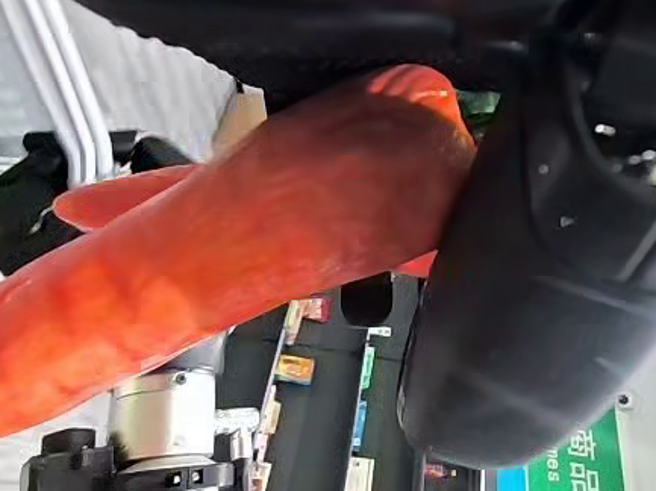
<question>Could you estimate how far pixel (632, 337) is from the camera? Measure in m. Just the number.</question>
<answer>0.060</answer>
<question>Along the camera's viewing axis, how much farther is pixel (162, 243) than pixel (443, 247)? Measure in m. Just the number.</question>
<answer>0.022</answer>
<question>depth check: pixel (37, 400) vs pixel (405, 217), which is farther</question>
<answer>pixel (37, 400)</answer>
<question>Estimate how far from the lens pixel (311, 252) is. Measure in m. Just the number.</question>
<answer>0.087</answer>
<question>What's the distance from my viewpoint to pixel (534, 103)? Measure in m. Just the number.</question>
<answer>0.055</answer>
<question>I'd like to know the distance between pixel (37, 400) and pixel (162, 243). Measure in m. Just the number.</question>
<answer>0.045</answer>
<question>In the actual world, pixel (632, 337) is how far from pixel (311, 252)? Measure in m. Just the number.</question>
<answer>0.054</answer>
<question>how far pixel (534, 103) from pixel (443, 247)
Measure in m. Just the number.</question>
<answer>0.030</answer>
